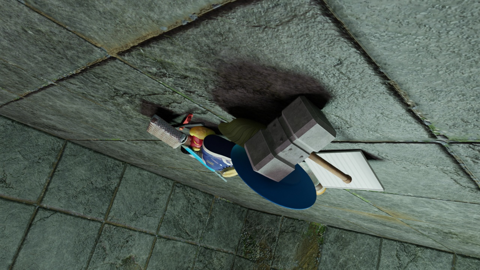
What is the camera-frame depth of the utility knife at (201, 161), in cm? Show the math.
Edge pixels: (182, 144), (226, 182)
Real size parallel to the image plane ≈ 19.8 cm
Size in the image = √((226 - 182)² + (182 - 144)²) = 58 px
Focal length ≈ 340 px
Distance = focal length · real size / size in the image = 340 · 19.8 / 58 = 116.1 cm
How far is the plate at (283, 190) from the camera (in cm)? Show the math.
Edge pixels: (233, 166), (316, 193)
Real size parallel to the image plane ≈ 20.2 cm
Size in the image = √((316 - 233)² + (193 - 166)²) = 87 px
Distance = focal length · real size / size in the image = 340 · 20.2 / 87 = 78.9 cm
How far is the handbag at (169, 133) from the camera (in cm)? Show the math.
Edge pixels: (149, 121), (183, 144)
Real size parallel to the image plane ≈ 12.8 cm
Size in the image = √((183 - 149)² + (144 - 121)²) = 41 px
Distance = focal length · real size / size in the image = 340 · 12.8 / 41 = 106.1 cm
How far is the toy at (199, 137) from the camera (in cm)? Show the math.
Edge pixels: (192, 149), (212, 130)
Real size parallel to the image plane ≈ 9.1 cm
Size in the image = √((212 - 192)² + (149 - 130)²) = 28 px
Distance = focal length · real size / size in the image = 340 · 9.1 / 28 = 110.5 cm
